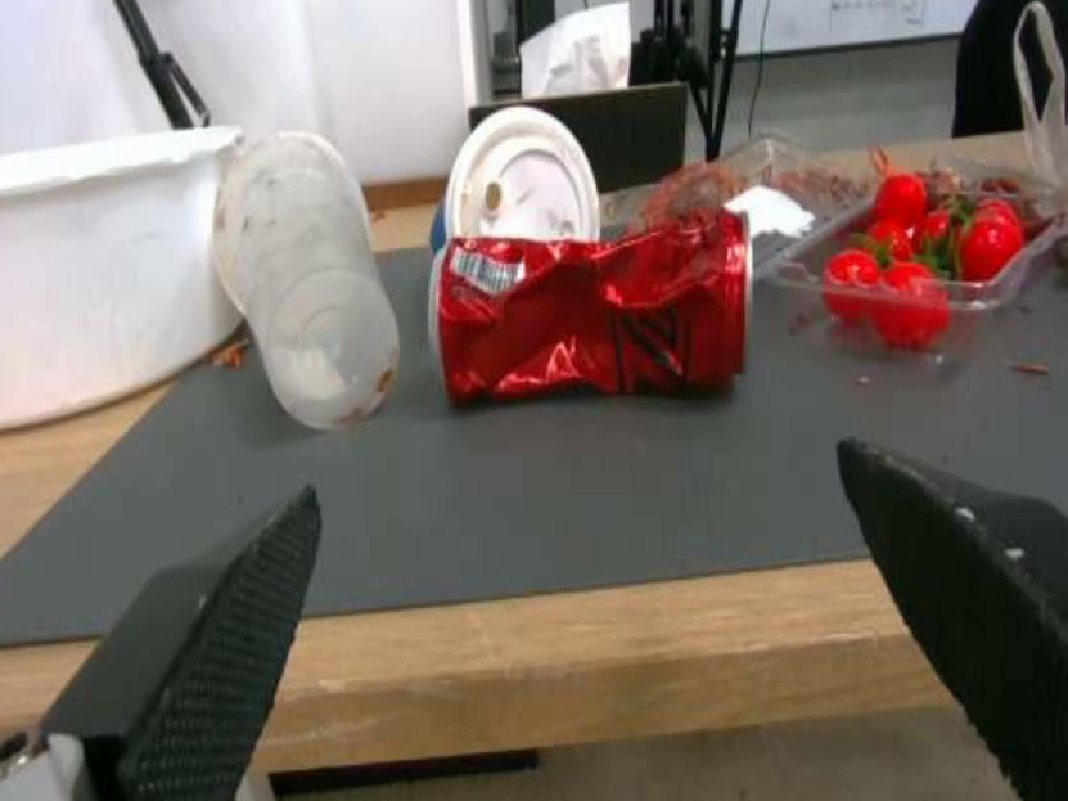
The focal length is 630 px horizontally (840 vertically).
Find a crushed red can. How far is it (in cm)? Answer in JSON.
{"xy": [645, 311], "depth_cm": 26.1}
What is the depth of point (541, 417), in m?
0.274
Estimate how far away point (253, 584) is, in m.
0.095
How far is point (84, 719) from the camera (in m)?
0.069
